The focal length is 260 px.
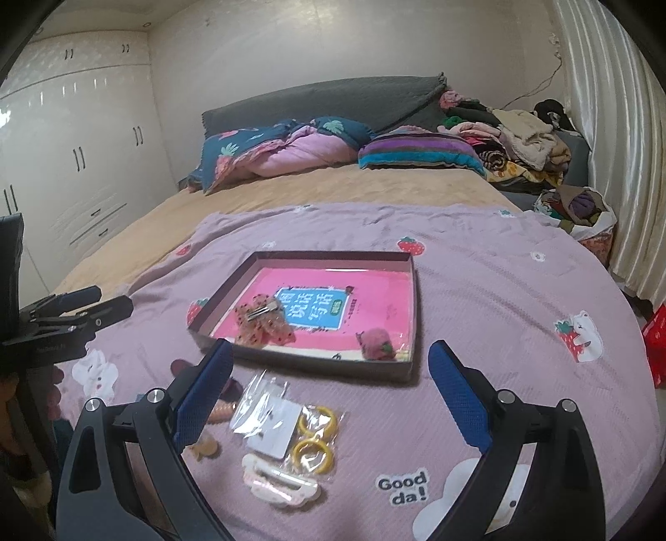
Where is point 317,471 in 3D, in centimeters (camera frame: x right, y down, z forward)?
(-1.2, 18.5, 18.6)

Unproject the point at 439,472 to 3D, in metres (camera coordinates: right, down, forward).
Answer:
(0.100, 0.183, 0.166)

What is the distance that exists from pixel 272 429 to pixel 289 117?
7.142ft

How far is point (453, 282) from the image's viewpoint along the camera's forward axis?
1.227 ft

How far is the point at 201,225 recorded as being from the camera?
0.77 metres

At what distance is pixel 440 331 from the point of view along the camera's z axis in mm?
305

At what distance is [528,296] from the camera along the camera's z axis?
31.1 cm

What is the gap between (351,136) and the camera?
1.22 m

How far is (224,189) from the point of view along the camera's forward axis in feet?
4.31

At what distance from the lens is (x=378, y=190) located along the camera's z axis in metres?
0.85

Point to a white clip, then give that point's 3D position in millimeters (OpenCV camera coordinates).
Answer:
(279, 478), at (-45, 180, 168)

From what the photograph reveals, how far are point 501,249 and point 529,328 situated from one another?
215 mm

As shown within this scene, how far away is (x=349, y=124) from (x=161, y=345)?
1.32 metres

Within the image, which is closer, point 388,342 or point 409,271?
point 388,342

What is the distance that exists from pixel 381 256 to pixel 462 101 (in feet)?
6.04

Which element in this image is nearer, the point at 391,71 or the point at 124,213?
the point at 391,71

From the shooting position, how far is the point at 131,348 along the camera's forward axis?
1.107ft

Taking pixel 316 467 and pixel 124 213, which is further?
pixel 124 213
